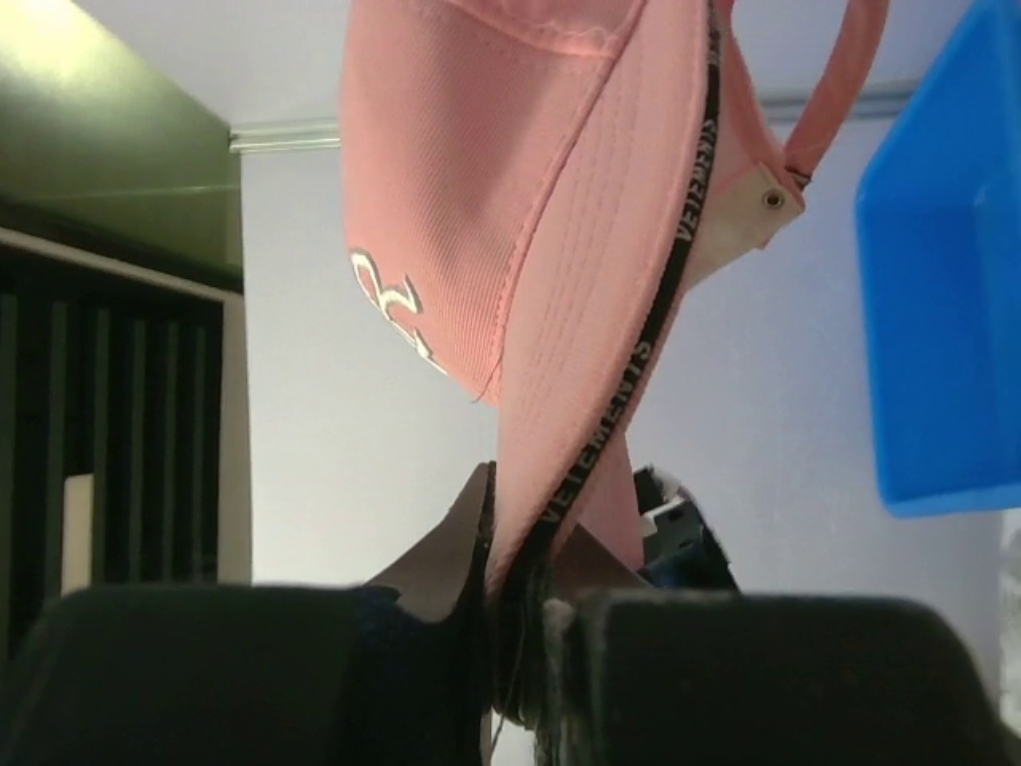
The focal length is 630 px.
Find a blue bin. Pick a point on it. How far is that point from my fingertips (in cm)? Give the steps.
Where the fingertips would meet: at (513, 468), depth ≈ 14.9 cm
Blue bin: at (937, 208), depth ≈ 70.0 cm
Ahead = object depth - fingertip depth = 70.0 - 14.9 = 55.1 cm
Right of the fingertips ≈ 47.8 cm
Down from the fingertips ≈ -22.5 cm
Total distance = √(ahead² + right² + down²) = √(55.1² + 47.8² + (-22.5)²) = 76.3 cm
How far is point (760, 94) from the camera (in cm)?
73.8
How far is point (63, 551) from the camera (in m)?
1.89
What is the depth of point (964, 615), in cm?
71.3
